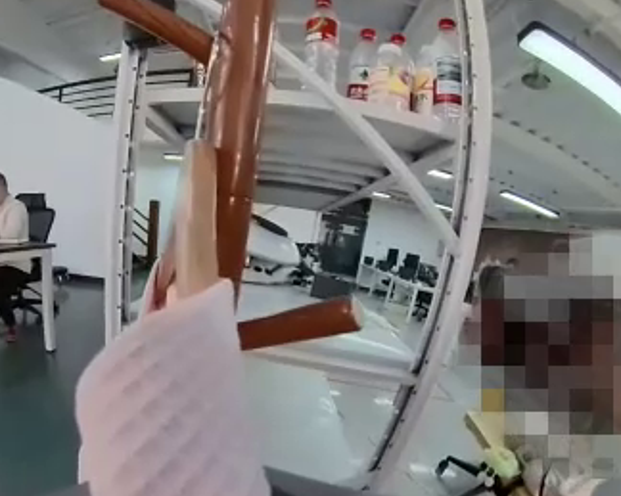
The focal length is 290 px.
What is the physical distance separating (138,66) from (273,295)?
0.66 m

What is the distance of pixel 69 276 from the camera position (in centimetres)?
285.6

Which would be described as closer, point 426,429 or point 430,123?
point 430,123

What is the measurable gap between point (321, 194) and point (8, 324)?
2.26 meters

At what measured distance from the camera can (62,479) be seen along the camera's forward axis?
54.2 centimetres

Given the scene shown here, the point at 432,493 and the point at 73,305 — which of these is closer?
the point at 432,493

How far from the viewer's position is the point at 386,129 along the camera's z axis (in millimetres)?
568

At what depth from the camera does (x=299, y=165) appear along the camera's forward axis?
3.276 feet

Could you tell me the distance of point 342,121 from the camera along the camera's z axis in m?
0.56

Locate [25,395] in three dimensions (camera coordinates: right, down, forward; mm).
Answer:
(-1398, 687, 846)

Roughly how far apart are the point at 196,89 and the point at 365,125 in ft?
0.94

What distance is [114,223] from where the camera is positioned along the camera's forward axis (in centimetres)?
42.9

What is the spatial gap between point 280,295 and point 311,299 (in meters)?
0.10

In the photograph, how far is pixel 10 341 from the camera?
1.22m

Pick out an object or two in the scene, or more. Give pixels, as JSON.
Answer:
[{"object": "pink garment", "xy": [171, 456]}]

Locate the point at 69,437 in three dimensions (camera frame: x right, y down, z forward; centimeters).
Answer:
(-97.1, 77.2, 74.2)

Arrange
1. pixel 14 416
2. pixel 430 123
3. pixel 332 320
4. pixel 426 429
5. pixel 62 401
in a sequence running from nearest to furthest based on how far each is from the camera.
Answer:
pixel 332 320
pixel 430 123
pixel 14 416
pixel 62 401
pixel 426 429

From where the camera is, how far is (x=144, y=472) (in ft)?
0.15
